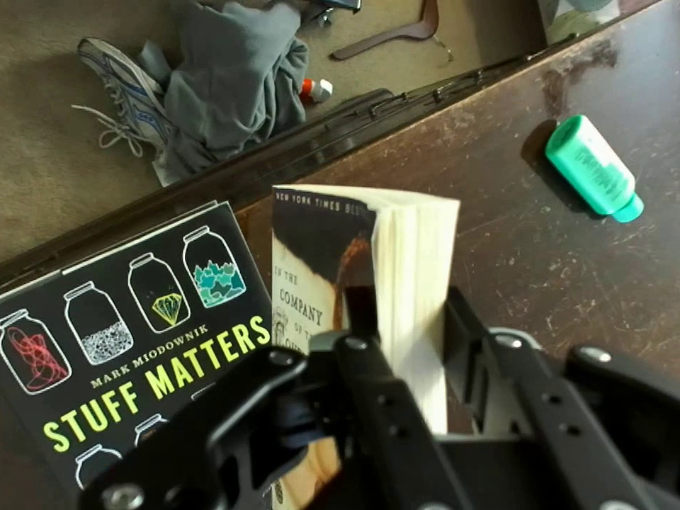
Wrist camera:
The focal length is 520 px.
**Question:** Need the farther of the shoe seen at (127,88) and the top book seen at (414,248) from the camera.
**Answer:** the shoe

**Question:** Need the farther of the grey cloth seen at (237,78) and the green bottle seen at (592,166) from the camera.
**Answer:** the grey cloth

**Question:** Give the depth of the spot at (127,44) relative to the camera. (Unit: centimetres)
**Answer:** 99.3 cm

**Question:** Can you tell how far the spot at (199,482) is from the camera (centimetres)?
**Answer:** 8.4 cm

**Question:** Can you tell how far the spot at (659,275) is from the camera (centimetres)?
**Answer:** 49.5 cm

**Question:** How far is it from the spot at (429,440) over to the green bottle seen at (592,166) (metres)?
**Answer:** 0.382 m

